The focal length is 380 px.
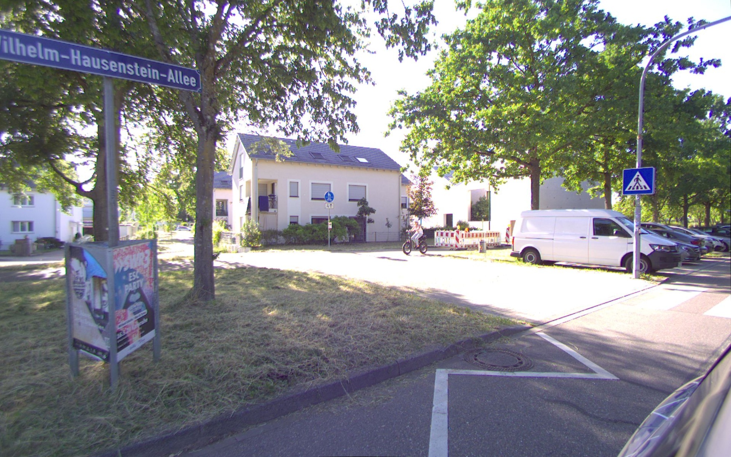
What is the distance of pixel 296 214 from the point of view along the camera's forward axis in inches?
1289

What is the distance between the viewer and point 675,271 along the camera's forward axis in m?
12.3

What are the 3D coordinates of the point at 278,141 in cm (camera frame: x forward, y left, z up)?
(1553, 336, 328)

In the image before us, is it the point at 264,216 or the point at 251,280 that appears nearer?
the point at 251,280

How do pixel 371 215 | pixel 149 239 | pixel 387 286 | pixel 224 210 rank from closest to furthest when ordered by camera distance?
pixel 149 239, pixel 387 286, pixel 371 215, pixel 224 210

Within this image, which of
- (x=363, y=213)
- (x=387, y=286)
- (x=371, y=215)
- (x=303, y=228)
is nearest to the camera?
(x=387, y=286)

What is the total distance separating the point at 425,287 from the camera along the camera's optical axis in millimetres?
9020

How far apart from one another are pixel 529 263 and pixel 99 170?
52.9ft

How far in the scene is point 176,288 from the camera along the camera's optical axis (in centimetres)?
742

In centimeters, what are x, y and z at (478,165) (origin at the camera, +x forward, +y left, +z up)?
(2508, -783, 378)

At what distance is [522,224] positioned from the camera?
14899mm

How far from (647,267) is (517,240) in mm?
4277

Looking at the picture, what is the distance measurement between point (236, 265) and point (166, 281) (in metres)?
3.91

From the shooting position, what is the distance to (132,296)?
6485mm

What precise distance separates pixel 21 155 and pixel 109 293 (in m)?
13.8

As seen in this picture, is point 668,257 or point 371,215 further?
point 371,215

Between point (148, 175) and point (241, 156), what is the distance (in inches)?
639

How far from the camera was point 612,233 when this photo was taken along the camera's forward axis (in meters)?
12.3

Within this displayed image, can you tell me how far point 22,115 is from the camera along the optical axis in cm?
1364

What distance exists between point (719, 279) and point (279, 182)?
2769 cm

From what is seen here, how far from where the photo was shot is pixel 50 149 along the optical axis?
14.0m

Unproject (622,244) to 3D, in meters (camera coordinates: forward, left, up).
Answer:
(12.13, -8.41, -0.63)

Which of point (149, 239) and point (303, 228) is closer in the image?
point (149, 239)
